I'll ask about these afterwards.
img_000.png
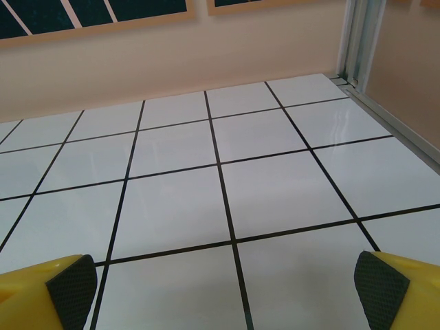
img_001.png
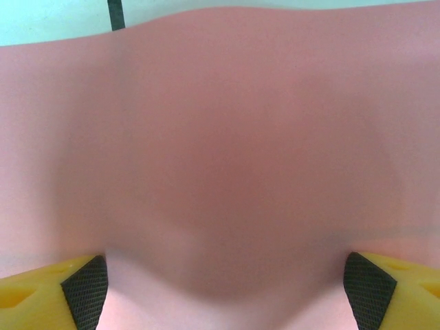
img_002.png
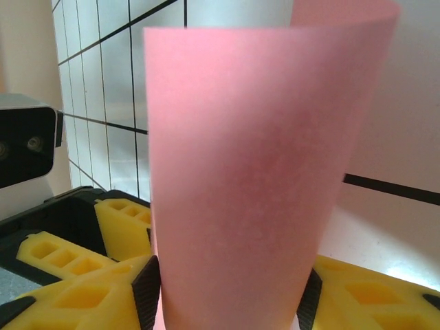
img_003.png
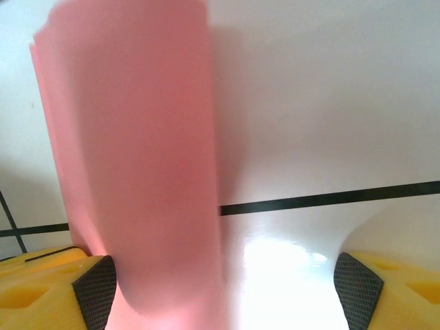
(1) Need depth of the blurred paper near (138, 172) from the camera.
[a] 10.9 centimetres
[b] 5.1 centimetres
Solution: [a] 10.9 centimetres
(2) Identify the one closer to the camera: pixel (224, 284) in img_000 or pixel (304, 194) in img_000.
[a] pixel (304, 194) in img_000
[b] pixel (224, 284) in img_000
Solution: [b] pixel (224, 284) in img_000
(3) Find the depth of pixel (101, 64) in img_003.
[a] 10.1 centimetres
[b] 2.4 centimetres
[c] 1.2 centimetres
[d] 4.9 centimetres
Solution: [a] 10.1 centimetres
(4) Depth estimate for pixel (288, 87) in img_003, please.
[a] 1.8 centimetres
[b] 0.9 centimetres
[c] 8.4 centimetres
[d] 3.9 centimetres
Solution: [c] 8.4 centimetres
